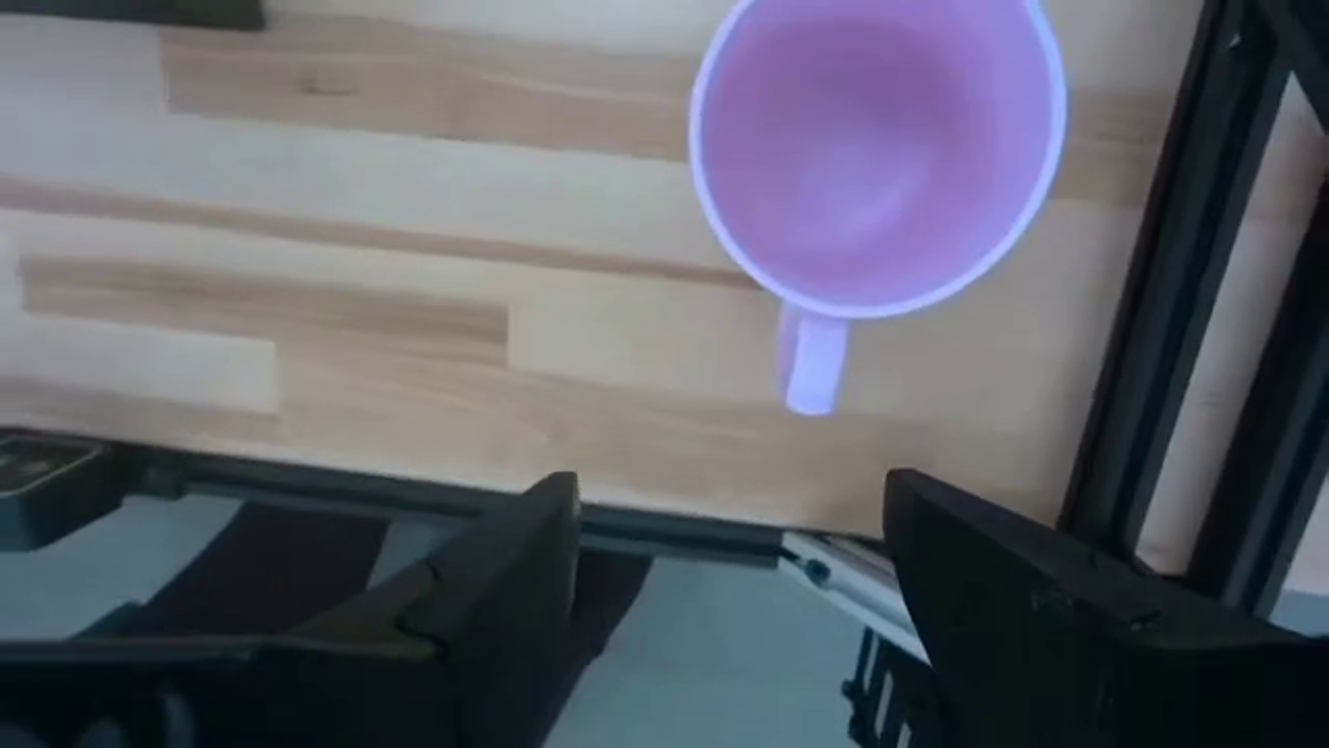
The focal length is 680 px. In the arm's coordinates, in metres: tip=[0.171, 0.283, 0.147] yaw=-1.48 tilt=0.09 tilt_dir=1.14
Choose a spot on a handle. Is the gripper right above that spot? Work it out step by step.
Handle: pixel (815, 335)
Where the gripper would land: (726, 297)
Offset right in the image ≈ 0.024 m
Offset up in the image ≈ 0.005 m, after correcting for the viewing angle (in raw pixels, the point is below the landing spot)
Image right, in the arm's axes = (cos(yaw), sin(yaw)) = (cos(-1.48), sin(-1.48)) = (0.091, -0.996)
Image up, in the arm's axes = (-sin(yaw), cos(yaw)) = (0.996, 0.091)
Move = offset right · image right + offset up · image up = 0.024 · (0.091, -0.996) + 0.005 · (0.996, 0.091) = (0.007, -0.023) m
Goal = tip + move = (0.171, 0.283) + (0.007, -0.023) = (0.178, 0.260) m
Distance to move = √(0.007² + (-0.023)²) = 0.024 m
Lined up (within 0.02 m)? 0.024 ≥ 0.02, so no
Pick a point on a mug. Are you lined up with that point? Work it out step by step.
Mug: pixel (879, 113)
Where the gripper would land: (726, 297)
Offset right in the image ≈ 0.051 m
Offset up in the image ≈ 0.067 m
Image right, in the arm's axes = (cos(yaw), sin(yaw)) = (cos(-1.48), sin(-1.48)) = (0.091, -0.996)
Image up, in the arm's axes = (-sin(yaw), cos(yaw)) = (0.996, 0.091)
Move = offset right · image right + offset up · image up = 0.051 · (0.091, -0.996) + 0.067 · (0.996, 0.091) = (0.071, -0.045) m
Goal = tip + move = (0.171, 0.283) + (0.071, -0.045) = (0.242, 0.238) m
Distance to move = √(0.071² + (-0.045)²) = 0.084 m
Lined up (within 0.02 m)? 0.084 ≥ 0.02, so no
